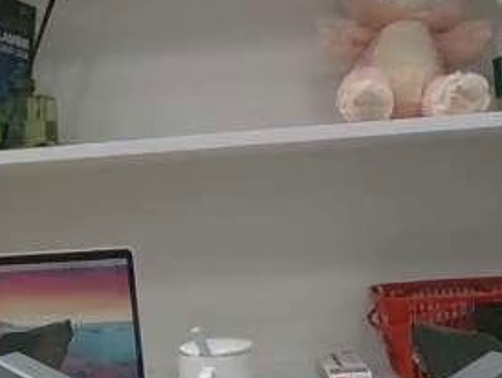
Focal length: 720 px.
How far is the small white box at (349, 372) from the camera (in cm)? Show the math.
Actual span ≈ 6.8 cm
Endpoints: (319, 372), (371, 372)
Span in the image = 371 − 319 = 52 px
Depth = focal length × actual span ÷ span in the image = 720 × 6.8 ÷ 52 = 94.2 cm
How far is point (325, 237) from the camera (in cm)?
113.2
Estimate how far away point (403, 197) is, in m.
1.123
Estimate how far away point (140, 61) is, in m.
1.173
